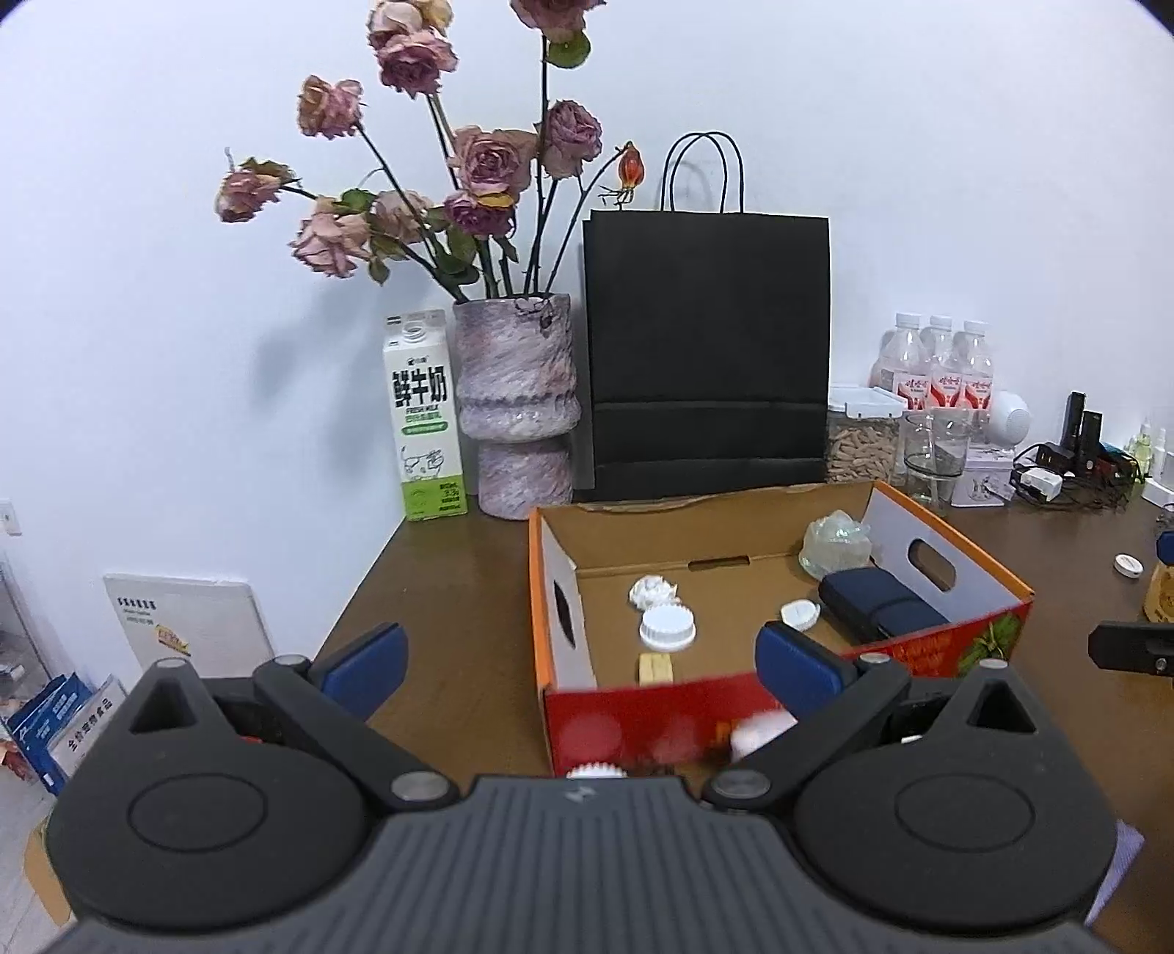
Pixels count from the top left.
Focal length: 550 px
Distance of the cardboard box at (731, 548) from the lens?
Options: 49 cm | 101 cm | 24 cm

49 cm

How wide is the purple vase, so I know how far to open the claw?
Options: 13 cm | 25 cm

13 cm

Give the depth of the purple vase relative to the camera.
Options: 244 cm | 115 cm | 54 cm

54 cm

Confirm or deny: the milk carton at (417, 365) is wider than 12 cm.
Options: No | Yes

No

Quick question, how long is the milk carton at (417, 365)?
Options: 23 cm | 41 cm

23 cm

